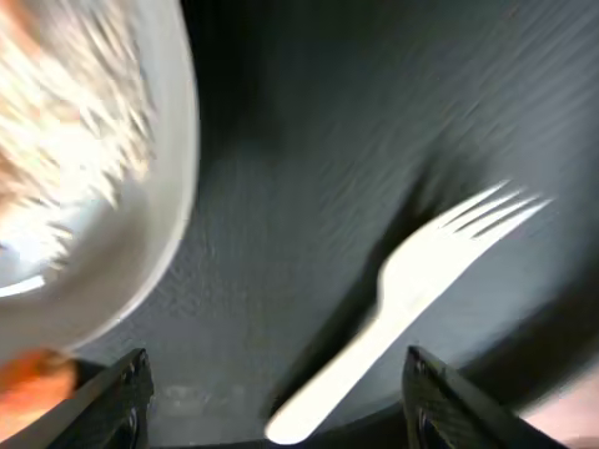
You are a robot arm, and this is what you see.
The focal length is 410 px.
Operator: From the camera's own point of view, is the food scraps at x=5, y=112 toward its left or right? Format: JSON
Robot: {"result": "left"}
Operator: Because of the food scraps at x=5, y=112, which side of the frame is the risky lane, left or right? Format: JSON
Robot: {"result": "left"}
